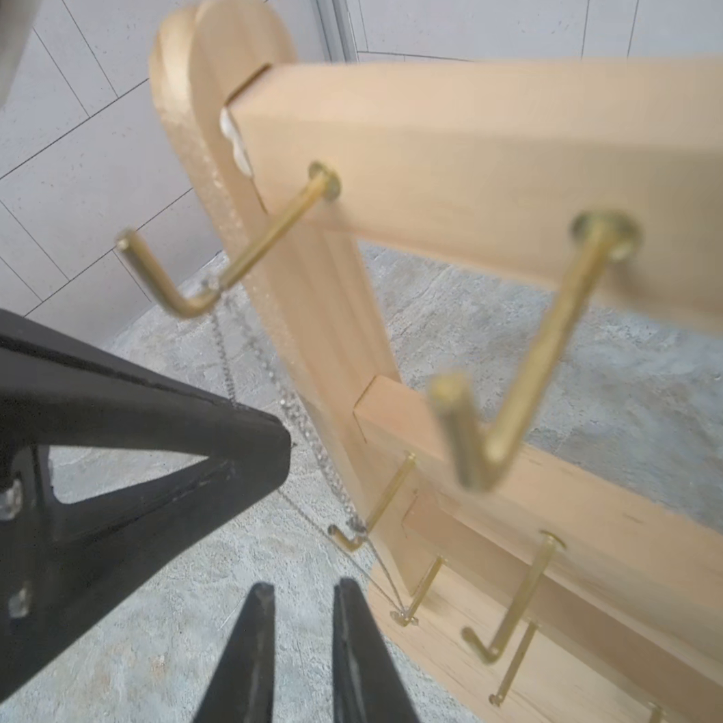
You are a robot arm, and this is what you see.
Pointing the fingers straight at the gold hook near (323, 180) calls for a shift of 3mm to the right and 76mm up.
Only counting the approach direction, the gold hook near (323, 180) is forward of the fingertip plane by 12mm.
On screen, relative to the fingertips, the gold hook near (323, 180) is higher.
